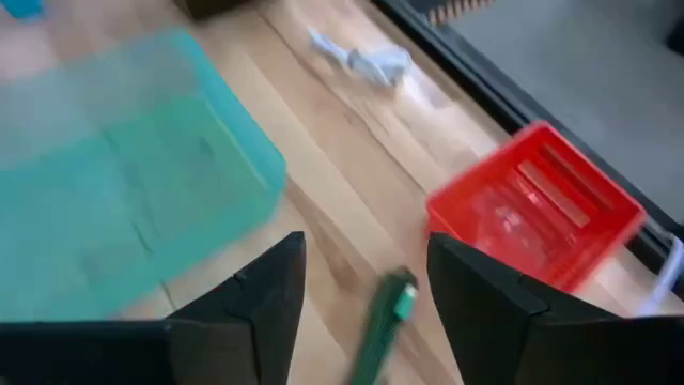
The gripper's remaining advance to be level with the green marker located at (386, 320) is 11.6 centimeters.
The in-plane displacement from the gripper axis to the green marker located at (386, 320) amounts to 2.4 centimeters right and 12.9 centimeters down.
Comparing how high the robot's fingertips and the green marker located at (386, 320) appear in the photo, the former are higher.
